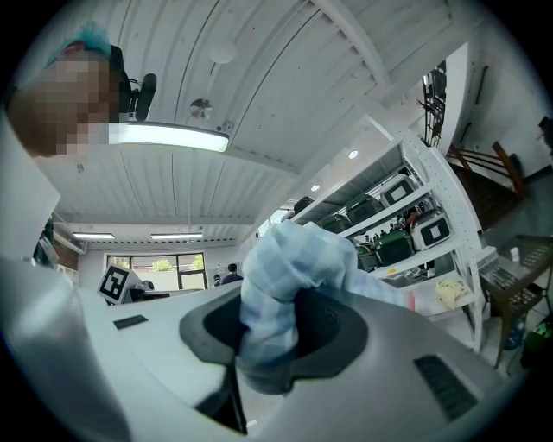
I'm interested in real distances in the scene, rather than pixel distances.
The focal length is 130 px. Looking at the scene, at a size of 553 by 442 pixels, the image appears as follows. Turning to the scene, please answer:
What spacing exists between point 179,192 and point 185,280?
10.927ft

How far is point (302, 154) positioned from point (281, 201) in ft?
3.433

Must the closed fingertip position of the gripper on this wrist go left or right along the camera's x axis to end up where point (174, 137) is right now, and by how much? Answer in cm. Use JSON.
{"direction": "left", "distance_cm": 91.3}

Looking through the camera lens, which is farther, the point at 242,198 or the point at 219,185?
the point at 242,198

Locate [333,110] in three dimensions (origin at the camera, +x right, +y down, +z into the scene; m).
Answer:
(0.747, -1.432, 1.338)

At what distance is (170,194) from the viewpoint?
193.9 centimetres

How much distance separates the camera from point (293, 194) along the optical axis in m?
2.559

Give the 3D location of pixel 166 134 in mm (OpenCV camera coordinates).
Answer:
(-962, -738, 808)

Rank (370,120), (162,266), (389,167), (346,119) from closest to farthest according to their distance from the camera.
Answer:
(389,167) < (370,120) < (346,119) < (162,266)

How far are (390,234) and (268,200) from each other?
2.472 m

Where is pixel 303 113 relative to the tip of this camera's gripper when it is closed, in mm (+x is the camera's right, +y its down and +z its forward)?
(340, -1373, 1248)

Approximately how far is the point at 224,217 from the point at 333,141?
2.885m

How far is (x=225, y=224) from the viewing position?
10.390ft

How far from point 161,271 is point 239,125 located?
191.23 inches

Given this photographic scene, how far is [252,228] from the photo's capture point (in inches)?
147.74

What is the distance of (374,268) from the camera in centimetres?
93.7

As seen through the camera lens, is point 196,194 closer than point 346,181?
No

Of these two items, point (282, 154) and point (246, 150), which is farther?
point (282, 154)

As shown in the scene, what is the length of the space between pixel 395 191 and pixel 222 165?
2116 mm

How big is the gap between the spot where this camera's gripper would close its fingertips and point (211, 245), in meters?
4.973

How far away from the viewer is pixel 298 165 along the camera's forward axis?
2.215 m

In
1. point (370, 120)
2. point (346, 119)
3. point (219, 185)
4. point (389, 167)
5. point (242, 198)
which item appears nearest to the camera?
point (389, 167)

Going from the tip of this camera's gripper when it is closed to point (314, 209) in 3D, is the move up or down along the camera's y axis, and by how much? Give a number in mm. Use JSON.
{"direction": "up", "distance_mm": 166}

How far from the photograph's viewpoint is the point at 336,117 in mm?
1447

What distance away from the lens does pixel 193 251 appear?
4.037 metres

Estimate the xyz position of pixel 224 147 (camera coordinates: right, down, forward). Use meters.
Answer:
(-0.533, -0.726, 1.169)

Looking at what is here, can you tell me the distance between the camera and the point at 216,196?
239.7 centimetres
